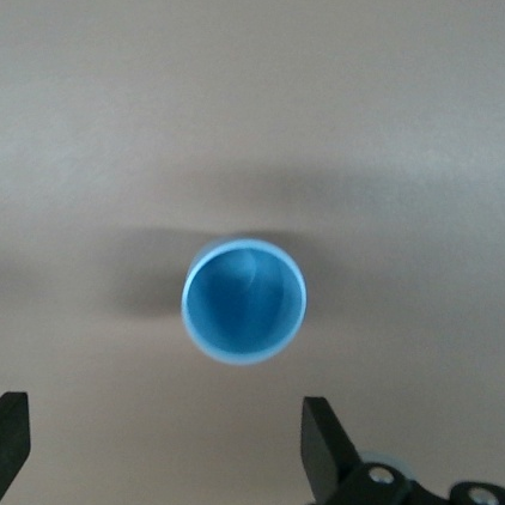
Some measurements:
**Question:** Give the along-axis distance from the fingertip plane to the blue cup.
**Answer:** 21.8cm

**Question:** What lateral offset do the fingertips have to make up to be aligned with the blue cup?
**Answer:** 5.0cm right

